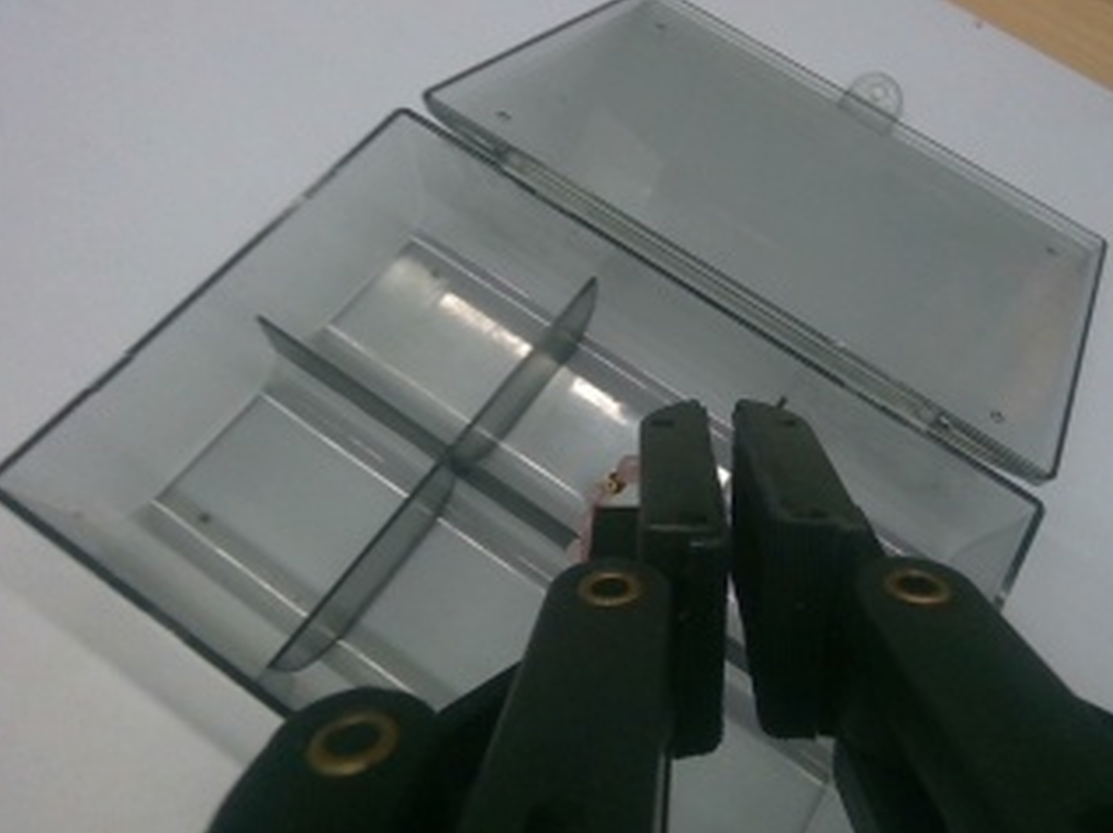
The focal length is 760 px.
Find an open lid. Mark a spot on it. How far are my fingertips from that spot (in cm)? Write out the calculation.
Where the fingertips would meet: pixel (696, 460), depth ≈ 11.2 cm
Open lid: pixel (771, 190), depth ≈ 24.6 cm
Forward = object depth − fingertip depth = 24.6 − 11.2 = 13.4 cm
Right of the fingertips ≈ 3.5 cm
Down from the fingertips ≈ -7.9 cm
Distance = √(forward² + right² + down²) = √(13.4² + 3.5² + (-7.9)²) = 15.9 cm
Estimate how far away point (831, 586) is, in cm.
6.7
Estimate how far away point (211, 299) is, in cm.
16.8
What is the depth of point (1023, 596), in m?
0.207
